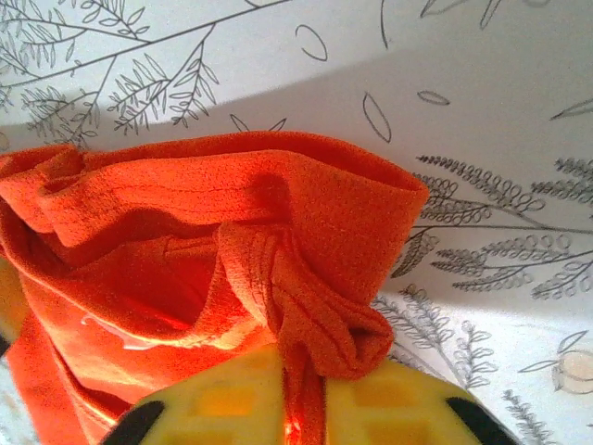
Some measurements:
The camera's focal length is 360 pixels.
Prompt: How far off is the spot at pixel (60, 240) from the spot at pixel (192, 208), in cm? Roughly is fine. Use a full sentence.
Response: The Euclidean distance from the spot at pixel (192, 208) to the spot at pixel (60, 240) measures 5 cm.

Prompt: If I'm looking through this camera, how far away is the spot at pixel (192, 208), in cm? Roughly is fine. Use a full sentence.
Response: Relative to the camera, the spot at pixel (192, 208) sits at a depth of 10 cm.

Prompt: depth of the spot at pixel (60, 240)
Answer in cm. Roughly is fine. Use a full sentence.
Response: The estimated depth of the spot at pixel (60, 240) from the camera is 12 cm.

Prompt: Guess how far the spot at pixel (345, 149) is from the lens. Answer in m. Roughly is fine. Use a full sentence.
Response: In this image, the depth of the spot at pixel (345, 149) is roughly 0.09 m.

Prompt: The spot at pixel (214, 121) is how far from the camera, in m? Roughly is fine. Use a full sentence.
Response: From the lens, the spot at pixel (214, 121) is about 0.11 m away.

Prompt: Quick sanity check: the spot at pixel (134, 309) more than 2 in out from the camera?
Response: yep

